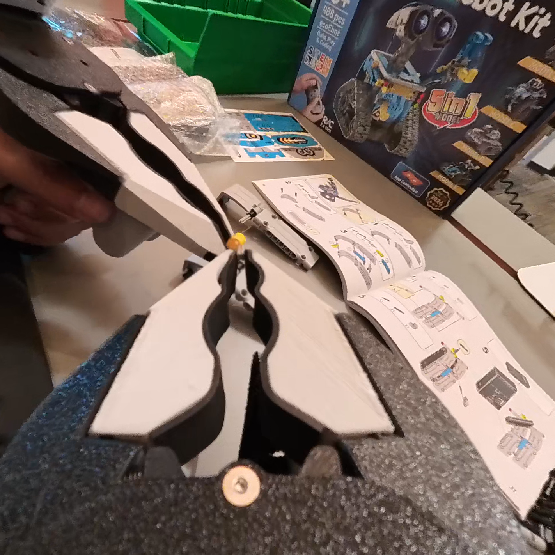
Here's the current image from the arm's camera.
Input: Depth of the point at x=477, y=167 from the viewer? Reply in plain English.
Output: The depth is 0.417 m.
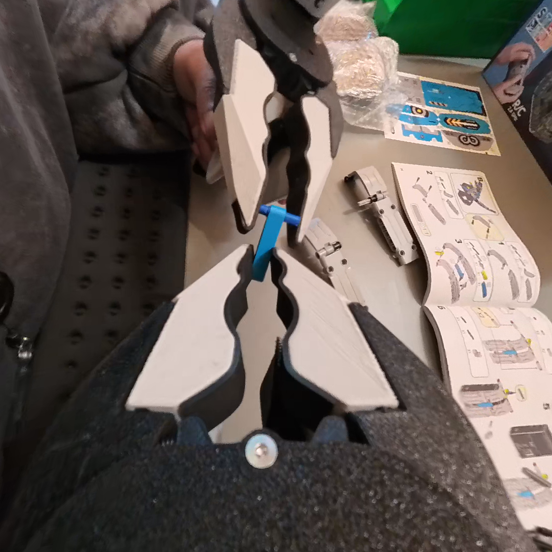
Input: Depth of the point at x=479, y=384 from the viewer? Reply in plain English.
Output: The depth is 0.253 m.
